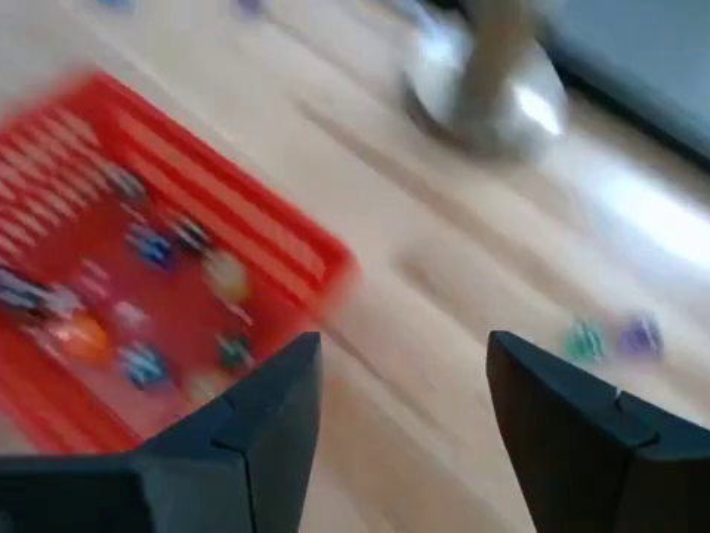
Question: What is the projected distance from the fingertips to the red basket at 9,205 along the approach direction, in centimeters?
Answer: 10.3

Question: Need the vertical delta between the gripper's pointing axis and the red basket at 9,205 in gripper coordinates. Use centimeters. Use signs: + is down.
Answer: -0.9

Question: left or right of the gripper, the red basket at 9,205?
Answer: left

